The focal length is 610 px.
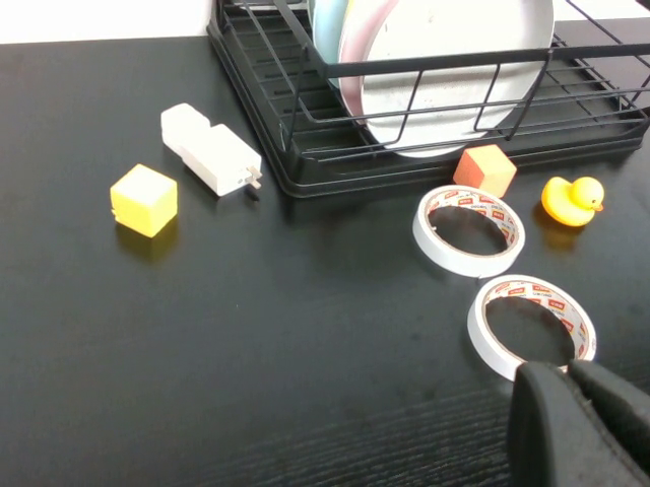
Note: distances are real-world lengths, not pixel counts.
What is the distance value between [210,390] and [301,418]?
0.06 metres

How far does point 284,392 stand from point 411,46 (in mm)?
337

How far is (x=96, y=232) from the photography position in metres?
0.49

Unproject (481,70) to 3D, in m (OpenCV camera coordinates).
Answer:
(0.152, -0.171, 0.585)

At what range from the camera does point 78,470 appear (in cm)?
36.0

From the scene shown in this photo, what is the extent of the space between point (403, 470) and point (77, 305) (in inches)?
9.87

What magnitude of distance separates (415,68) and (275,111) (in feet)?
0.48

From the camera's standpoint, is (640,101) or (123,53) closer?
(123,53)

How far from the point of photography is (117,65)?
2.143ft

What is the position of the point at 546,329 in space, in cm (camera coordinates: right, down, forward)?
(17.9, 6.2, 49.0)

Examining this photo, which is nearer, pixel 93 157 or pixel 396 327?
pixel 396 327

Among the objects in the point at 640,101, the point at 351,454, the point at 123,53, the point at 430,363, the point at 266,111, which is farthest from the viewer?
the point at 640,101

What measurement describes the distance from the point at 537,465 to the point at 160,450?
32.1cm

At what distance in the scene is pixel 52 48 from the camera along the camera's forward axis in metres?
0.66

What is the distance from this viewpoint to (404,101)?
1.894 feet

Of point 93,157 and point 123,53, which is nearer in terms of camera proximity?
point 93,157

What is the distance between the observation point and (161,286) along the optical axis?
1.514 feet

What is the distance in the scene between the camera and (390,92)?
0.56m

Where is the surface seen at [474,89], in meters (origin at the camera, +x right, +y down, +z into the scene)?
(0.149, -0.157, 0.598)

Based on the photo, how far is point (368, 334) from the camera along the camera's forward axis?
1.505 feet

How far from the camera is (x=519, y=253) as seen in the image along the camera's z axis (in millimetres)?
547

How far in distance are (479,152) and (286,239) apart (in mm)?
210

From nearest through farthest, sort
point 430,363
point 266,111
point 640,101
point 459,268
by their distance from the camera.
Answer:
point 430,363 → point 459,268 → point 266,111 → point 640,101
